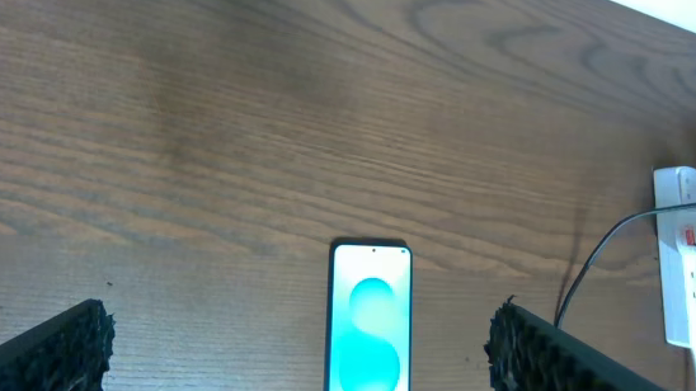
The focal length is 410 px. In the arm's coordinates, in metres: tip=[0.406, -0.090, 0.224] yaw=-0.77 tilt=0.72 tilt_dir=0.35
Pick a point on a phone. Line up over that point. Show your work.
Phone: at (367, 376)
Going straight down, the gripper lands at: (192, 274)
Offset right in the image ~ 0.142 m
Offset up in the image ~ -0.084 m
Image right, in the arm's axes = (cos(yaw), sin(yaw)) = (cos(-0.77), sin(-0.77)) = (0.718, -0.696)
Image up, in the arm's axes = (-sin(yaw), cos(yaw)) = (0.696, 0.718)
Move = offset right * image right + offset up * image up = 0.142 * (0.718, -0.696) + (-0.084) * (0.696, 0.718) = (0.043, -0.159) m
New position = tip + move = (0.406, -0.090) + (0.043, -0.159) = (0.449, -0.249) m
Distance to move = sqrt(0.043**2 + (-0.159)**2) = 0.165 m
Already lined up (within 0.02 m)? 0.165 >= 0.02, so no
